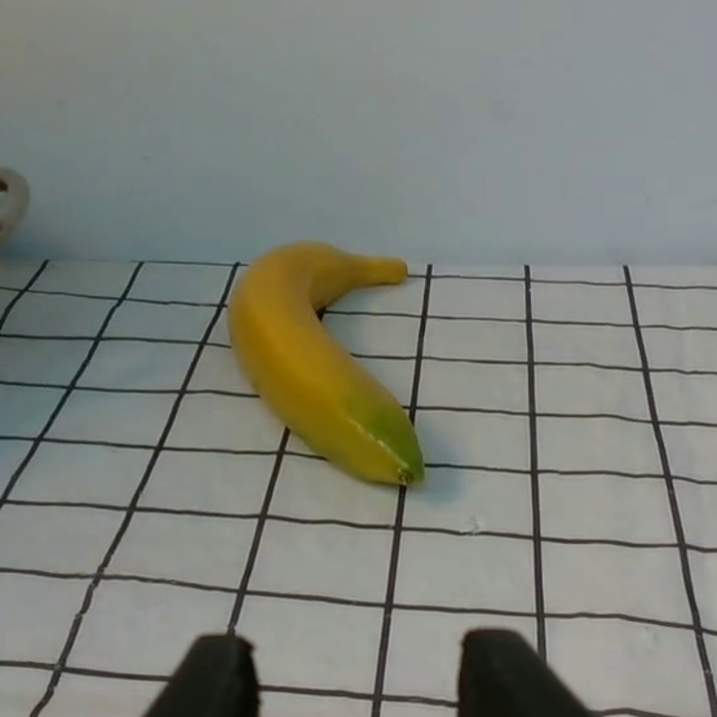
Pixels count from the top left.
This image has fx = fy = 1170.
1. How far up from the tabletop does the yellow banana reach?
1.4 in
